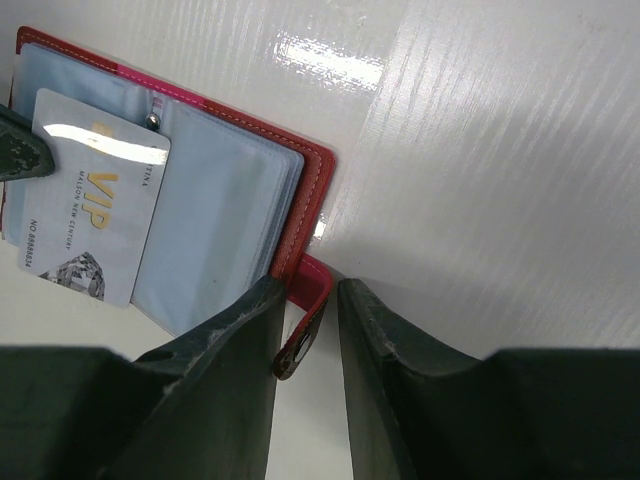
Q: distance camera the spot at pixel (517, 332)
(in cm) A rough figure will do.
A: Around 13 cm
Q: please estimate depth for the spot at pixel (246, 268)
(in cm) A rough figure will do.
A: Around 15 cm
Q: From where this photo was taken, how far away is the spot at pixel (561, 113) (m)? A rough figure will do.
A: Around 0.12 m
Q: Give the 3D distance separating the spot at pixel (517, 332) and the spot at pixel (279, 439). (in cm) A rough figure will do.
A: Around 11 cm
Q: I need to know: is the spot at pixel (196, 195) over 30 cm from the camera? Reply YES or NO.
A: NO
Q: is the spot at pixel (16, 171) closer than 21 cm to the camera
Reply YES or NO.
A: YES
